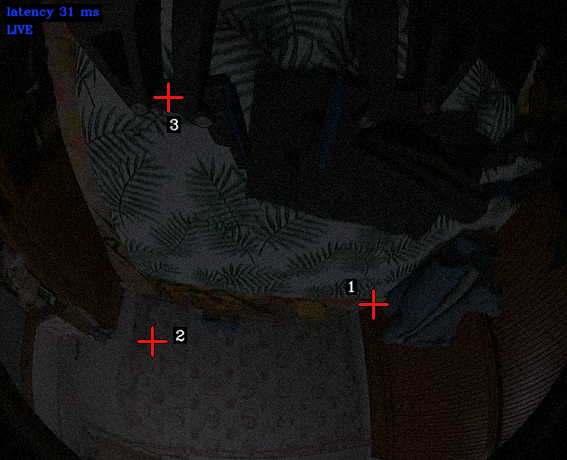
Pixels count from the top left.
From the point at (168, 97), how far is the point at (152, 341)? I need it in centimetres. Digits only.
210.8
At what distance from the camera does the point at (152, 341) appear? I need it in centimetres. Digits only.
144.6
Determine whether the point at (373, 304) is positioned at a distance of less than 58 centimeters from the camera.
No.
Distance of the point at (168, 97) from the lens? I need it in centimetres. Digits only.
6.5
